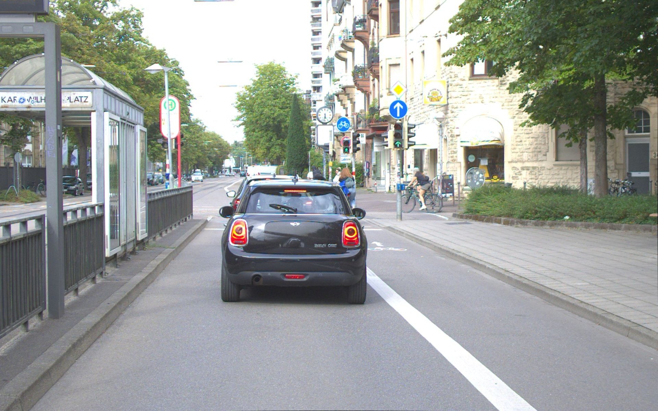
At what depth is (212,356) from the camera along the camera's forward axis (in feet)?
31.8

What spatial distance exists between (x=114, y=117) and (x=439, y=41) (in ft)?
135

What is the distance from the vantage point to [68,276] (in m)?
10.7

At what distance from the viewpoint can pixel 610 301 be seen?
1341 cm

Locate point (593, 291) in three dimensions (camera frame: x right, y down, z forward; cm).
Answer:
(325, 110, 1432)

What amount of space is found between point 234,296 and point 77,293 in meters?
1.90

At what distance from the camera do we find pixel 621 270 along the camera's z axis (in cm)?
1676

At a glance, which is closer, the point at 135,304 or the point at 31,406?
the point at 31,406

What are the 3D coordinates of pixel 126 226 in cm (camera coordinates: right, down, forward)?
(-278, 35, 1632)

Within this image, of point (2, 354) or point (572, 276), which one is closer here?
point (2, 354)

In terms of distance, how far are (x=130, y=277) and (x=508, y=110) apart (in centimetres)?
3498

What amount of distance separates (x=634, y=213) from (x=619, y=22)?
202 inches

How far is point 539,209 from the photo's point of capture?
92.0ft

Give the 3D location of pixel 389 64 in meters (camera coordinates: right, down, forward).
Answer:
(3.83, -8.26, 71.52)

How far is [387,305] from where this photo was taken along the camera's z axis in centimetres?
1380

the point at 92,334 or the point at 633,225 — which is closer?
the point at 92,334

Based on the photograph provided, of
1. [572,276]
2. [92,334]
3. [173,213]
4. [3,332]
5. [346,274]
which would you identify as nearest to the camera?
[3,332]

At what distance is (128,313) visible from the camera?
12153 mm

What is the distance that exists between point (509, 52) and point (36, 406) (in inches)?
908

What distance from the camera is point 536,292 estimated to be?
50.5 ft

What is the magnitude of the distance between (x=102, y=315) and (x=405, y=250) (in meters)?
12.6

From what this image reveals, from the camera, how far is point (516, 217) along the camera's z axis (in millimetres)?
29525

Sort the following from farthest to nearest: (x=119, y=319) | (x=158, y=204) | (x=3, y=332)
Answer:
(x=158, y=204), (x=119, y=319), (x=3, y=332)
